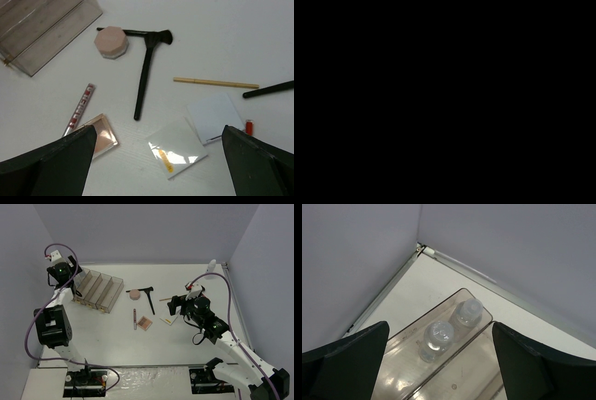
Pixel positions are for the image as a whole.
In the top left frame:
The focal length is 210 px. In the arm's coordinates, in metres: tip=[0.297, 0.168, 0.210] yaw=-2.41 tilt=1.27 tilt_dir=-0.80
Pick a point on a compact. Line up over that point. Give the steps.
Compact: at (111, 42)
Spot straight below the gripper: (177, 165)
Offset right in the image ≈ -0.124 m
Offset up in the image ≈ 0.239 m
Image right, in the arm's axes = (cos(yaw), sin(yaw)) = (cos(-2.41), sin(-2.41)) = (-0.744, -0.668)
Image up, in the arm's axes = (-sin(yaw), cos(yaw)) = (0.668, -0.744)
Move = offset right × image right + offset up × image up = -0.124 × (-0.744, -0.668) + 0.239 × (0.668, -0.744) = (0.252, -0.095) m
Target = tip + move = (0.297, 0.168) + (0.252, -0.095) = (0.549, 0.073) m
Distance to move = √(0.252² + (-0.095)²) = 0.269 m
Lined up already (within 0.02 m)? 0.269 ≥ 0.02, so no
